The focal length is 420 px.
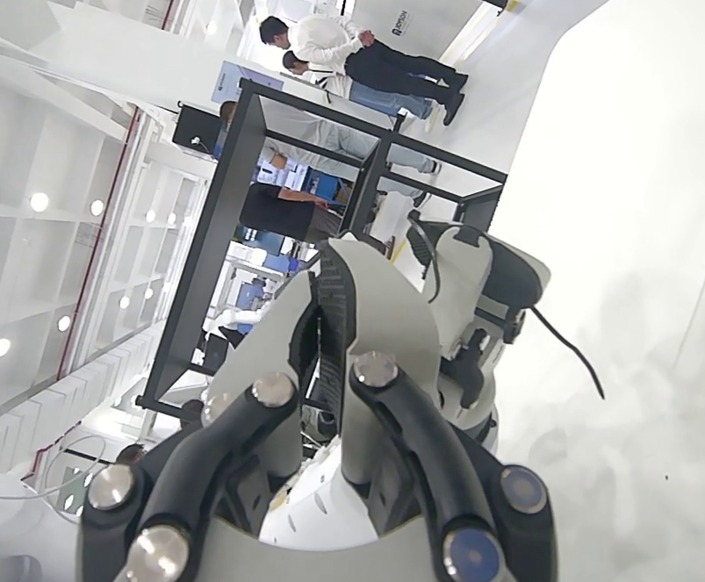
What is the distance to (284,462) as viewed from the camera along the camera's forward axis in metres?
0.087

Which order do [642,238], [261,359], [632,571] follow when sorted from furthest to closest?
[642,238] → [632,571] → [261,359]

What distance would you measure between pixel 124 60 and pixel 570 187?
3322 mm

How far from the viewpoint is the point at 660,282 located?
298 millimetres

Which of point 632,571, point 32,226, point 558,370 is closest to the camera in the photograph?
point 632,571

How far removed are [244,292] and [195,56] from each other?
2.396 m

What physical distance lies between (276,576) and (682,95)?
417 mm

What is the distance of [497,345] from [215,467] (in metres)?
0.176

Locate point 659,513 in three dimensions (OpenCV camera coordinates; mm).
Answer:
(181, 132, 259)

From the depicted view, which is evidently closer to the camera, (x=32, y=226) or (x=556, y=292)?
(x=556, y=292)

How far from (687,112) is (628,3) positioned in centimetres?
19.8

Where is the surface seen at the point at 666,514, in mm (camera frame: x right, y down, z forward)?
(183, 131, 255)

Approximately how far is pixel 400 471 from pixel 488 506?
0.052 ft

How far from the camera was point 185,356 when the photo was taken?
40.69 inches

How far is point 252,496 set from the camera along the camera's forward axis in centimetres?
8.2

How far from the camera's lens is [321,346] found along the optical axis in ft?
0.372

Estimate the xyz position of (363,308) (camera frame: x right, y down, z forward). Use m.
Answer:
(0.002, 0.003, 0.094)

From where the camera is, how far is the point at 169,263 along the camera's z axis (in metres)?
5.541

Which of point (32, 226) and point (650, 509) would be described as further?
point (32, 226)

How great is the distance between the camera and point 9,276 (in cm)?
357.4

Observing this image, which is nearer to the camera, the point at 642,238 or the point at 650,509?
the point at 650,509

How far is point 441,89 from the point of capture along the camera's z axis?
275.4 cm

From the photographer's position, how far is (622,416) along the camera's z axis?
0.304m
